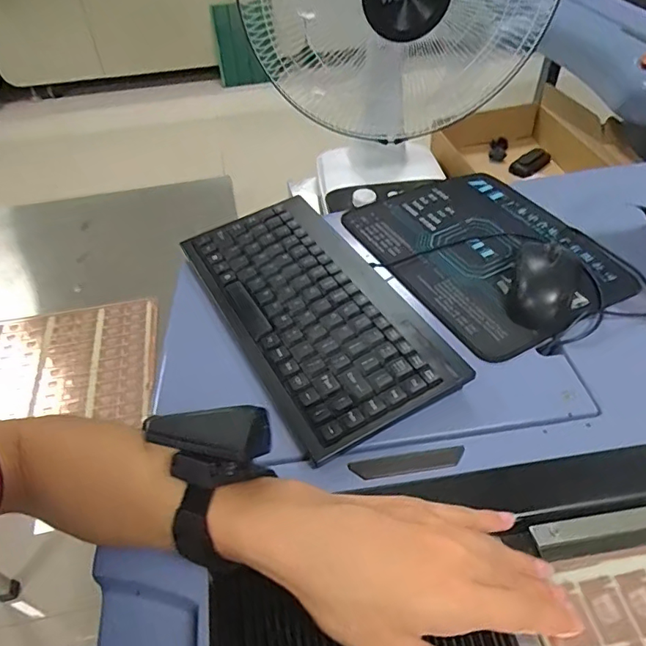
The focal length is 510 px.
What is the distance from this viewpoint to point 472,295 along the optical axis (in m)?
0.491

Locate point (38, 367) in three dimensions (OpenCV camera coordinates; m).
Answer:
(-0.463, 0.073, 0.822)

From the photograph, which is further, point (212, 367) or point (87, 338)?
point (87, 338)

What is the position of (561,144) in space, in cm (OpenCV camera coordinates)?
(55.7, -41.6, 118.9)

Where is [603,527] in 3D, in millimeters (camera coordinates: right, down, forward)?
(189, 138, 341)

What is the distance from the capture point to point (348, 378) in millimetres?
400

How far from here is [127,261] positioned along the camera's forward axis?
3.384 feet

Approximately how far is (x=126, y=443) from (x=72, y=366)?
553 mm

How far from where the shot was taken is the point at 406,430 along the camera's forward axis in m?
0.393

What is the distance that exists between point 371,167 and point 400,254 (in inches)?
23.22

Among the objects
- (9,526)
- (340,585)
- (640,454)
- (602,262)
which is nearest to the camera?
(340,585)

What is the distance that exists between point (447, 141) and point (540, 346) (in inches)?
32.84

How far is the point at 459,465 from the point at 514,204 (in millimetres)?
350

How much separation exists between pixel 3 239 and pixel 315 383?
0.914 m

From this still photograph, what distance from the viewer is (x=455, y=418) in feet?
1.312

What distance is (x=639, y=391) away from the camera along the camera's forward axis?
0.416 m

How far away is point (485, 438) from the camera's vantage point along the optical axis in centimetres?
38.9

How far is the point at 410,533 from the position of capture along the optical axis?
0.273 metres

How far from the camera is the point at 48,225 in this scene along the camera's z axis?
103.1 cm

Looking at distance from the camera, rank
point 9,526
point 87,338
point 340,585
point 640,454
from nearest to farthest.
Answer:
point 340,585
point 640,454
point 87,338
point 9,526

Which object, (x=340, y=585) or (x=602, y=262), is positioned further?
(x=602, y=262)

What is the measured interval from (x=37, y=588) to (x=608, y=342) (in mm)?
1373

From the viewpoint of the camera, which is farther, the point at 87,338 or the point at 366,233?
the point at 87,338
